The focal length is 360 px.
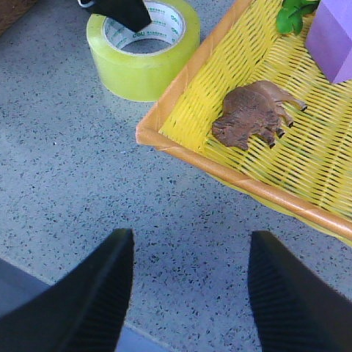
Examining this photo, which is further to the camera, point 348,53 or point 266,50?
point 266,50

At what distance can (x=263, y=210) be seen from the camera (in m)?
0.301

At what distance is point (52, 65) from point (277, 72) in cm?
23.3

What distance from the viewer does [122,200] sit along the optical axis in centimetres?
31.0

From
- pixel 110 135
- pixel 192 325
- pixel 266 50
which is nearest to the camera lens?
pixel 192 325

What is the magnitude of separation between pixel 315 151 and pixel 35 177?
0.814ft

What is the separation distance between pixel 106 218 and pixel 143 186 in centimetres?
4.1

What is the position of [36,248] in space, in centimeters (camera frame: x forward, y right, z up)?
(29.3, -10.9, -5.7)

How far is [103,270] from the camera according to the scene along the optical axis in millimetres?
86

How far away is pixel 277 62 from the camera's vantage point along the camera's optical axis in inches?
14.69

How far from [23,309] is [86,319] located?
13 millimetres

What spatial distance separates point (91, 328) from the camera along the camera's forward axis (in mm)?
64

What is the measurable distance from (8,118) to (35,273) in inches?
6.12

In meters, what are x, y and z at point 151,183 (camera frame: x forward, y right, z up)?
(0.316, -0.021, -0.007)

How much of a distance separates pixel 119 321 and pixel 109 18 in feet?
1.125

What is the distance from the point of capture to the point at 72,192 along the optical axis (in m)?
0.315

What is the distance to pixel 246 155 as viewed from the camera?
0.313 meters

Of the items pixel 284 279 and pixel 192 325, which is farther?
pixel 192 325

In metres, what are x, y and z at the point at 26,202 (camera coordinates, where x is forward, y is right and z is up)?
(0.312, -0.125, -0.022)

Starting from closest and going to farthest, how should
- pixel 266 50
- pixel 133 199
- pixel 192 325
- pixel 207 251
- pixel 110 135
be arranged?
1. pixel 192 325
2. pixel 207 251
3. pixel 133 199
4. pixel 110 135
5. pixel 266 50

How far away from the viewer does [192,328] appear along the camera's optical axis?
0.259 m

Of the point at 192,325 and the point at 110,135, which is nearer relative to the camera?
the point at 192,325

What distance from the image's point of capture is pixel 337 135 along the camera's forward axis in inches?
12.90
